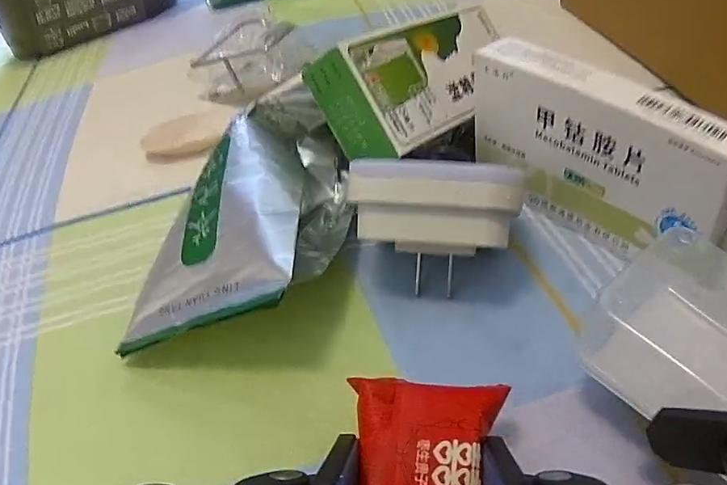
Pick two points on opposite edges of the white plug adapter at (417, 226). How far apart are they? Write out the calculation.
Actual span ~ 5.4 cm
Edges: (357, 223), (509, 232)
Span in the image = sqrt((509 - 357)**2 + (232 - 223)**2) = 152 px
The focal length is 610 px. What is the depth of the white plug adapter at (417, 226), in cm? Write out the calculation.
Depth = focal length * actual span / span in the image = 610 * 5.4 / 152 = 21.7 cm
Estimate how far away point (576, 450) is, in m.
0.192
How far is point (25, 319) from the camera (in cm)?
23.5
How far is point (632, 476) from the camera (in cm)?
18.5
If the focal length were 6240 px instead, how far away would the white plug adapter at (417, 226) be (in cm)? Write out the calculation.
Depth = focal length * actual span / span in the image = 6240 * 5.4 / 152 = 221.7 cm
